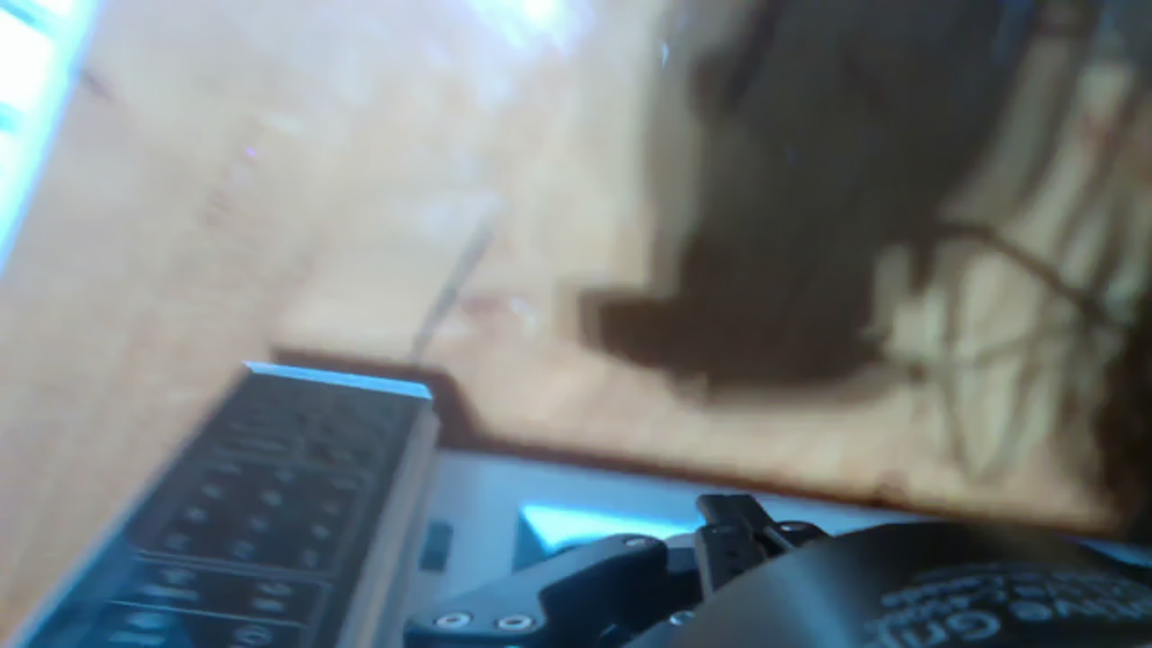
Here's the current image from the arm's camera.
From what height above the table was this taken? 33.5 cm.
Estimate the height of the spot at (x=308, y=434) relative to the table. 7.4 cm.
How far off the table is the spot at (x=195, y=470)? 10.5 cm.
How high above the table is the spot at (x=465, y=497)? 5.8 cm.
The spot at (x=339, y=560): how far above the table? 13.9 cm.
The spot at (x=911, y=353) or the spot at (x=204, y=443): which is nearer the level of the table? The spot at (x=911, y=353).
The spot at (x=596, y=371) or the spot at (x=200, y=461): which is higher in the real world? The spot at (x=200, y=461).
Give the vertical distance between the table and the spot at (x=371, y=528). 12.3 cm.
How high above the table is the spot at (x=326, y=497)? 11.0 cm.
